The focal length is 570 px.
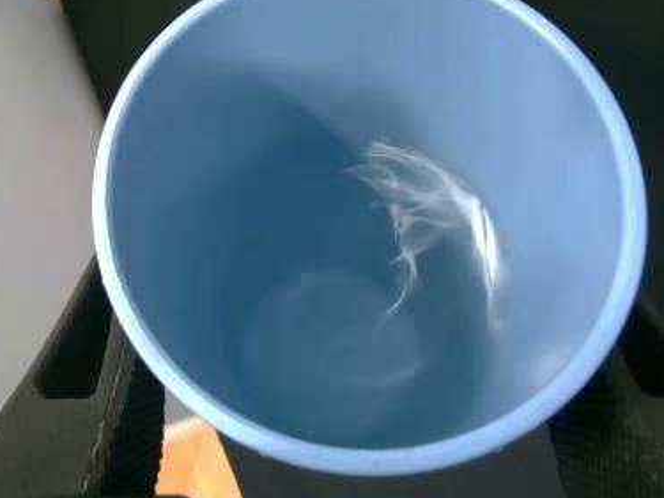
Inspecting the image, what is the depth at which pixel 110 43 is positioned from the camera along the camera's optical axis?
45.5 cm

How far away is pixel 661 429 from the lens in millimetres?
76

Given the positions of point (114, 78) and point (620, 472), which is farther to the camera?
point (114, 78)

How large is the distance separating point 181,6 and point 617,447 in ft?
1.392

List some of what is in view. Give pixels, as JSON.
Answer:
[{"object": "little clear water", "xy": [434, 234]}, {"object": "tumbler", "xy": [266, 163]}]

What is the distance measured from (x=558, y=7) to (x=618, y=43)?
0.035 m

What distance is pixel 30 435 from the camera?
7.1 cm

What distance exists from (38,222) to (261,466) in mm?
230

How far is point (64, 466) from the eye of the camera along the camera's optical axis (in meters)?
0.067

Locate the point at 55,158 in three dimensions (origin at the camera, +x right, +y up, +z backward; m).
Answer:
(-0.210, 0.069, -0.421)

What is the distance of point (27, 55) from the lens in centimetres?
43.6

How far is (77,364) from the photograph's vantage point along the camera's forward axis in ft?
0.278

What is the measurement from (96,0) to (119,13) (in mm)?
34

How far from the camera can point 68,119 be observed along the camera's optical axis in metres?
0.445

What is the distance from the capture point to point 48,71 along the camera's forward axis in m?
0.448

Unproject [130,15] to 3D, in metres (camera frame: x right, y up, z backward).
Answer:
(-0.162, 0.187, -0.446)
